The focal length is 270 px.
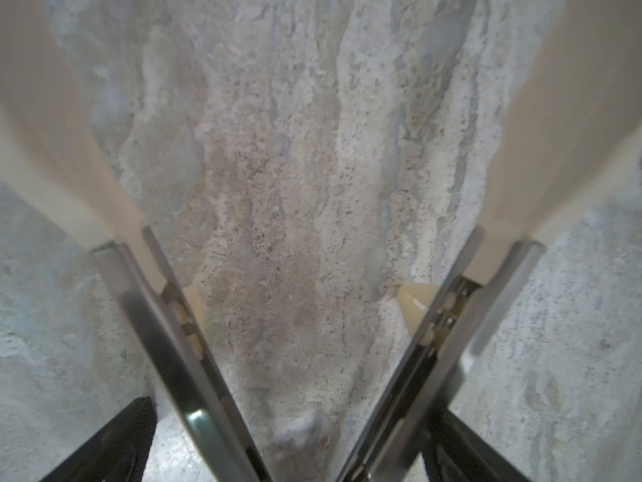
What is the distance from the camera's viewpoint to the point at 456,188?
11.7 centimetres

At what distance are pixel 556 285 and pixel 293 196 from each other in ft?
0.406

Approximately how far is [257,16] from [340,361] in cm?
11.9

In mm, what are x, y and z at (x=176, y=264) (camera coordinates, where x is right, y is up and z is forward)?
(-51, -8, 88)

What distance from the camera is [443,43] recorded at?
0.111m

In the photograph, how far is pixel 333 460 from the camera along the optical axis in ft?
0.364

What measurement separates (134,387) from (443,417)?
103 millimetres

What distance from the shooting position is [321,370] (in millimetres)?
106

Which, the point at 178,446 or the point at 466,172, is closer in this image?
the point at 178,446

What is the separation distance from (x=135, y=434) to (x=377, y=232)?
0.333 ft

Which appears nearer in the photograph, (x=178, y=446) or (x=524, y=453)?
(x=178, y=446)

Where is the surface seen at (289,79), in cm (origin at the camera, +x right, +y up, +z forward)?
(-1.2, 5.1, 9.5)

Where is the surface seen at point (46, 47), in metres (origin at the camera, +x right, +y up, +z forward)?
(-0.080, 0.053, 0.072)

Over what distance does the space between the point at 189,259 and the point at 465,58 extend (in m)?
0.122

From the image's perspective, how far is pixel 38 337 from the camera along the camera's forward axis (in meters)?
0.076

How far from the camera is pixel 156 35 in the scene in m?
0.082

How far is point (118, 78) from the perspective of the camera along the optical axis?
79 mm

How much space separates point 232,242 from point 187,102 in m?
0.045

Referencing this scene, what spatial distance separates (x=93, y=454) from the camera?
55 mm

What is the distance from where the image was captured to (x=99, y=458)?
0.180 ft
